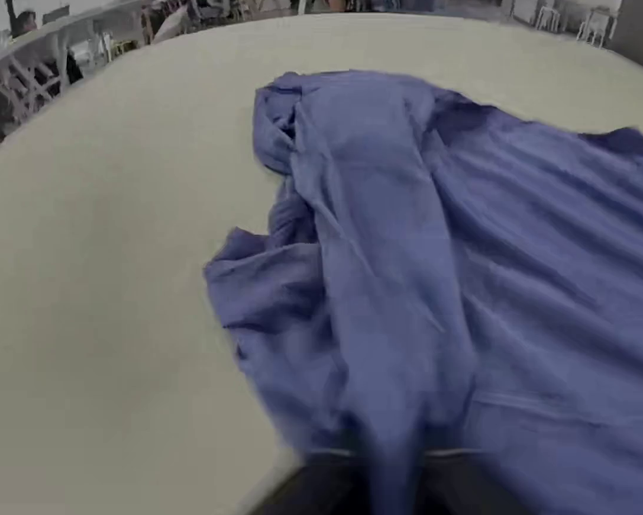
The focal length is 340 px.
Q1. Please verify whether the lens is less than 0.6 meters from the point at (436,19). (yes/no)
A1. No

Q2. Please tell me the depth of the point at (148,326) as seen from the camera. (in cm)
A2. Somewhere near 18.0 centimeters.

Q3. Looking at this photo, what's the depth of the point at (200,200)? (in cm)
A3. I'd say 24.4 centimeters.

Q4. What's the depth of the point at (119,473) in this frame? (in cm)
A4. I'd say 13.0 centimeters.

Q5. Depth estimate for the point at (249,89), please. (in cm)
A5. Approximately 41.4 centimeters.

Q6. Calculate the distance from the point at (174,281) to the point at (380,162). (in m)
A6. About 0.146 meters.

